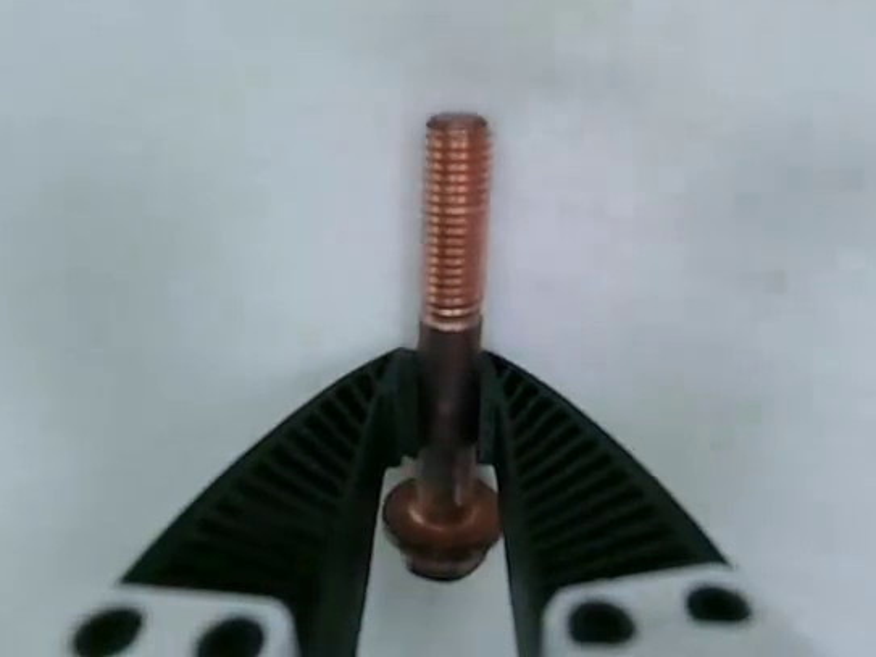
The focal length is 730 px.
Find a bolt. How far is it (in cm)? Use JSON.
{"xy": [455, 221], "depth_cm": 11.1}
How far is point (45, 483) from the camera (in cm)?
14.7
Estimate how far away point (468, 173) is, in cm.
10.9
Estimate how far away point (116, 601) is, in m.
0.073
